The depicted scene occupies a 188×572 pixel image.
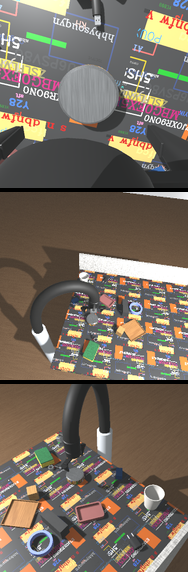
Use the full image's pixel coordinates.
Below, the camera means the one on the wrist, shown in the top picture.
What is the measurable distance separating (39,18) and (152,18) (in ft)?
0.527

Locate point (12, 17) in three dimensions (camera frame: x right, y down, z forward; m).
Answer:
(-0.113, -0.106, 0.192)

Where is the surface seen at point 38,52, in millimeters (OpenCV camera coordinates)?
(-82, -62, 203)

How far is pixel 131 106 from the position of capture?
0.222 metres

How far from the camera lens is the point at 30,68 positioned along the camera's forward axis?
0.685 feet

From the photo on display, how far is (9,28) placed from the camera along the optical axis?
0.196 m

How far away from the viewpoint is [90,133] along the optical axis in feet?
0.768

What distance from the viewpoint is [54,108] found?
0.224 meters

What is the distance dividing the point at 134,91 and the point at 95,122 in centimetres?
8.2

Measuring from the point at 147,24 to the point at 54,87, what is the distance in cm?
16.9

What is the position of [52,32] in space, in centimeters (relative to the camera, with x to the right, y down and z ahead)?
(-6.0, -8.8, 19.7)

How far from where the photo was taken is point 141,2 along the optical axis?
0.186 m

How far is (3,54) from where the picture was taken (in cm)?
20.4

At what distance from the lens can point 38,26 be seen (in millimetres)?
195

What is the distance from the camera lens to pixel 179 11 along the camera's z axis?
0.619 ft
